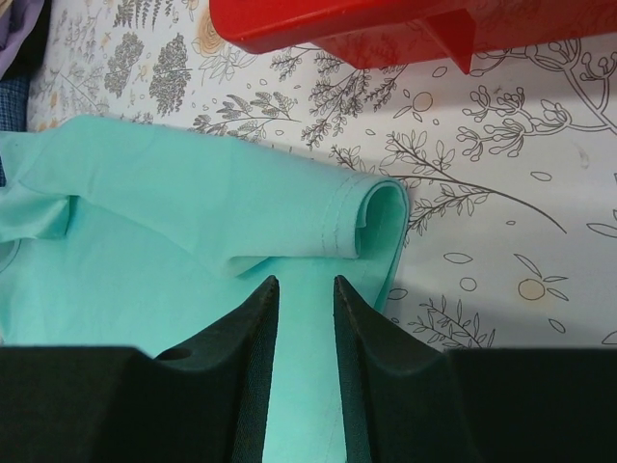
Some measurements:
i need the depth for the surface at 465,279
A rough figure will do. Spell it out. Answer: fifteen centimetres
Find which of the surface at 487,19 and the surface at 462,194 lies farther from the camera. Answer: the surface at 462,194
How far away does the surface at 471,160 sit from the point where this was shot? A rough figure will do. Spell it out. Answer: fifteen centimetres
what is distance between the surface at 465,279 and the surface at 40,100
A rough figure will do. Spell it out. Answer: fifty-eight centimetres
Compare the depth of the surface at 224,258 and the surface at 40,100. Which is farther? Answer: the surface at 40,100
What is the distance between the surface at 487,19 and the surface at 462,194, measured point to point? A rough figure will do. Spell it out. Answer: six centimetres
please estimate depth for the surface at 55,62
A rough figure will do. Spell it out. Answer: forty-seven centimetres
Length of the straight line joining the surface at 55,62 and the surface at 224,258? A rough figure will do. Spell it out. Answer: forty-four centimetres
